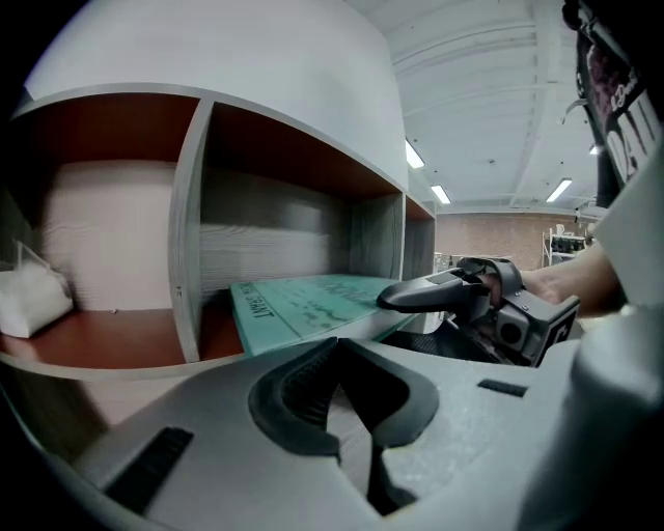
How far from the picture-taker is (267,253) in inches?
9.53

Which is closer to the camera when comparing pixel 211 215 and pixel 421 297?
pixel 421 297

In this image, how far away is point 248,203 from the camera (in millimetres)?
214

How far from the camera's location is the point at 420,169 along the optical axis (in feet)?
8.800

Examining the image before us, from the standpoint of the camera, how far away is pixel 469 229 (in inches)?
137.07

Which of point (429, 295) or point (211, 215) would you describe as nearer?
point (429, 295)

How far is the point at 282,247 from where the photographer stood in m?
0.260

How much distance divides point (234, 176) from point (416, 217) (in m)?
0.468

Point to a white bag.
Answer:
[32, 296]

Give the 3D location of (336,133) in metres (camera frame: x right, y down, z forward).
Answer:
(0.005, -0.308, 0.306)

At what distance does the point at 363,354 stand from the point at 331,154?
202 millimetres

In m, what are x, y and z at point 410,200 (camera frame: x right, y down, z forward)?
(0.164, -0.137, 0.306)

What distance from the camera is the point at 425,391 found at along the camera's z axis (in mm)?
46

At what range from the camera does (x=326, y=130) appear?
0.286 metres

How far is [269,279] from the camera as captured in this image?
0.810 ft

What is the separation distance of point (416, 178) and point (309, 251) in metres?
3.752

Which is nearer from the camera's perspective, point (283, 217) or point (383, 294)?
point (383, 294)

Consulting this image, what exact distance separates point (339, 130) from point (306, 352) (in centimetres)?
44.0
